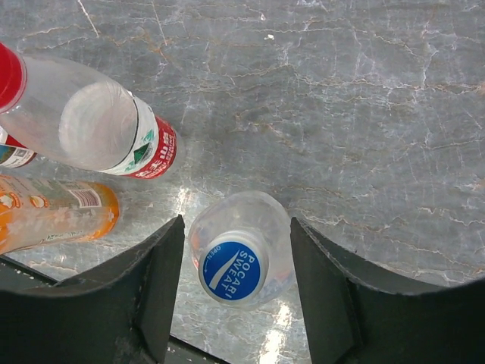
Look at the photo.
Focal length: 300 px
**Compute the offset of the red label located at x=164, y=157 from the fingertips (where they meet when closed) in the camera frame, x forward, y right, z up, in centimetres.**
[11.9, -6.8, 4.4]

